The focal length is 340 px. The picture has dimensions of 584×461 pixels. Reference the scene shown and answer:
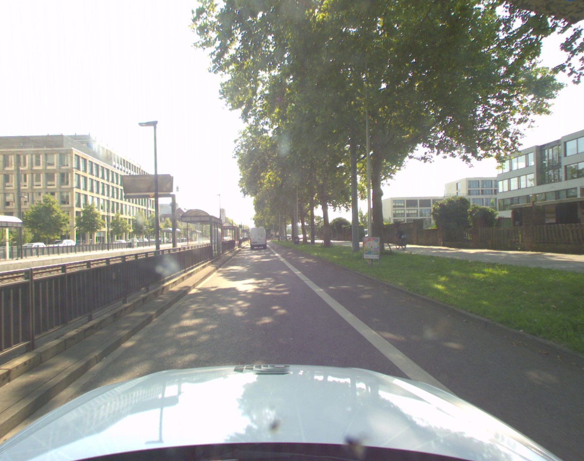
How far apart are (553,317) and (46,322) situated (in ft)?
24.2

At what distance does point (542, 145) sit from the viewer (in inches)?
2569

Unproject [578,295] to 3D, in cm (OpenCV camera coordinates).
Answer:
(545, 124, 718)

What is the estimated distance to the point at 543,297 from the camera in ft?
24.1

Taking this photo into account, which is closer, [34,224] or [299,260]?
[299,260]

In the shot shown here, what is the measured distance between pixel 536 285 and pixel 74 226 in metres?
72.1

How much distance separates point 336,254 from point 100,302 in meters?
18.5

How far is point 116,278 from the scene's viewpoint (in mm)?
6176

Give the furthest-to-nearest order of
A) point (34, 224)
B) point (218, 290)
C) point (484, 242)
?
point (34, 224) > point (484, 242) > point (218, 290)

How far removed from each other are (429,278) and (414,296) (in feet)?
9.88

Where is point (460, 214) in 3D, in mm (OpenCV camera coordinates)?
(13063, -1230, 28486)

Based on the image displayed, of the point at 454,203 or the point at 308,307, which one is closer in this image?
the point at 308,307

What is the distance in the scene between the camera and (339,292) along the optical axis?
8868 millimetres

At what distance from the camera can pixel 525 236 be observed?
69.6ft

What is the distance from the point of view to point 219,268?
17.5 m

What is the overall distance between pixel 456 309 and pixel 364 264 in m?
8.27

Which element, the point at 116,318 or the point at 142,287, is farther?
the point at 142,287

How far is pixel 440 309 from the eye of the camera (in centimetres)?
698

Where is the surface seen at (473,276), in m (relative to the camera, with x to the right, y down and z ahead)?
(5.22, 1.35, 10.60)

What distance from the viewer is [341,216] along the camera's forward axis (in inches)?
2670

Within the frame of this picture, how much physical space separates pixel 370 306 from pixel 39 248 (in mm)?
28850

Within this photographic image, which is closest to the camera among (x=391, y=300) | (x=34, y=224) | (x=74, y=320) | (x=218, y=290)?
(x=74, y=320)

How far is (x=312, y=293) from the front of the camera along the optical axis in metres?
8.91
